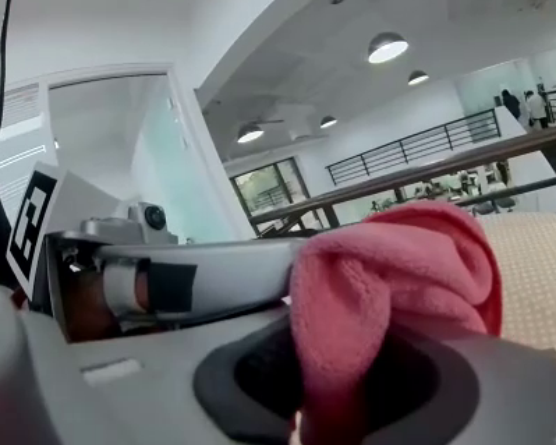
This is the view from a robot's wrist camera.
> What depth would a depth sensor at the camera report for the surface at (339, 11)? Answer in a sentence.
I'd estimate 2.67 metres.
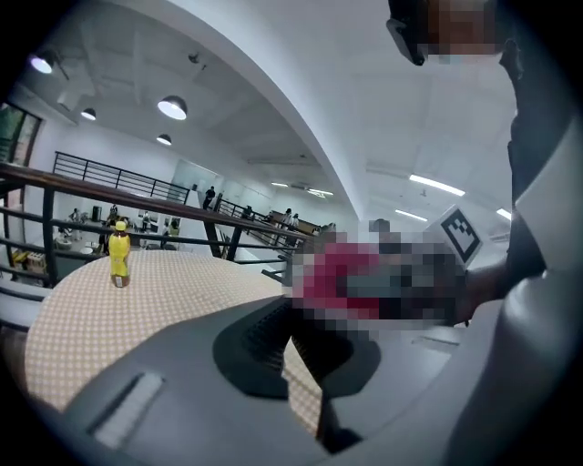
> What depth would a depth sensor at the camera report for the surface at (402, 194)? Answer in a sentence.
I'd estimate 4.64 metres.
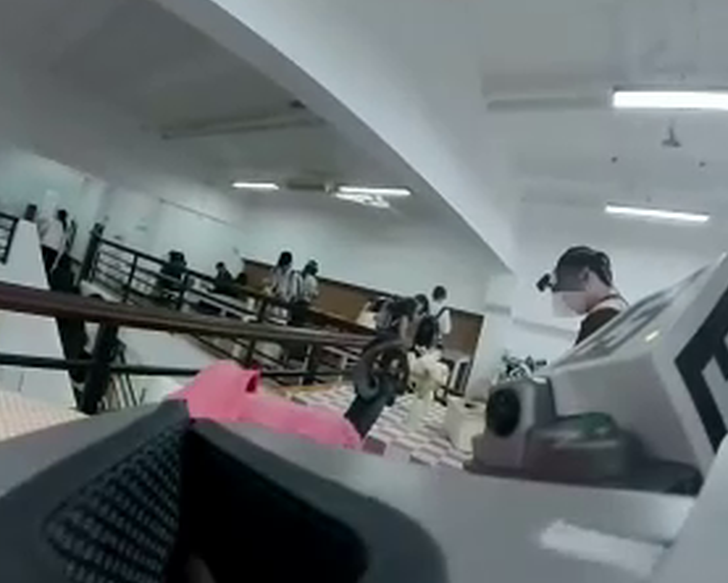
> What depth would a depth sensor at the camera report for the surface at (429, 95)? Answer in a sentence.
I'd estimate 3.31 metres.
